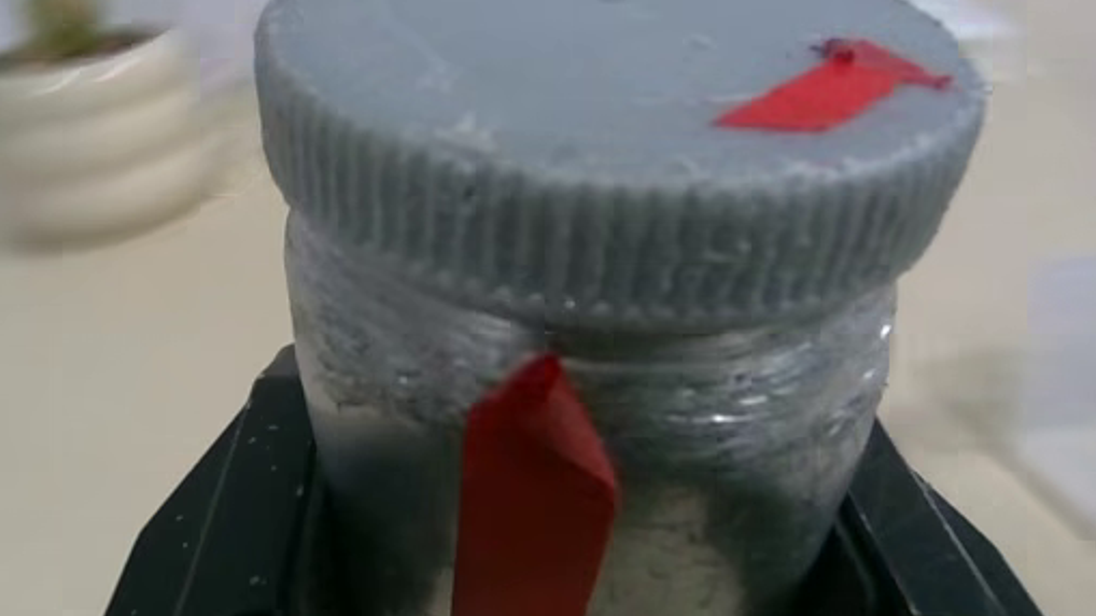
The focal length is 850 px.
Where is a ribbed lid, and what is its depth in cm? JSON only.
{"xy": [487, 42], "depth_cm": 5.8}
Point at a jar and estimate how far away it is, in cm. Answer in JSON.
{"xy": [608, 50], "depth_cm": 5.8}
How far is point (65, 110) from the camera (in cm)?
32.7
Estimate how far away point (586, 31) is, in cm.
6.0
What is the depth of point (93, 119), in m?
0.33
